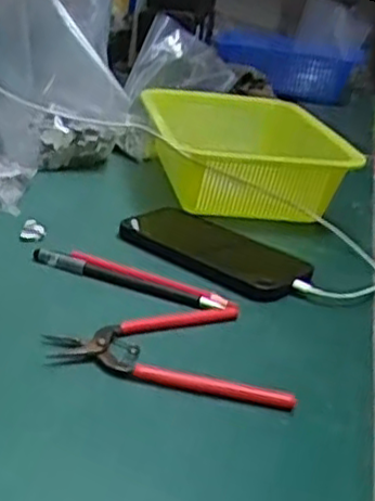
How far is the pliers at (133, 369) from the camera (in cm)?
48.0
